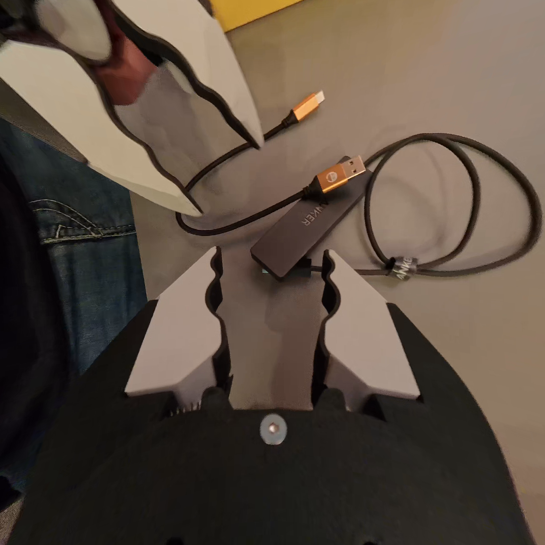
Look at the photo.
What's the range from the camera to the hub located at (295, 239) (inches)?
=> 6.2
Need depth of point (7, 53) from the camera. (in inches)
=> 3.4
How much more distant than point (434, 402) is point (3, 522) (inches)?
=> 34.6
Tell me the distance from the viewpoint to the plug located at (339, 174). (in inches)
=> 6.0
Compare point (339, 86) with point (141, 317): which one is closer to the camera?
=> point (141, 317)
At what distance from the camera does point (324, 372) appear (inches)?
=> 2.9
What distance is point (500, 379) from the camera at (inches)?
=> 5.7
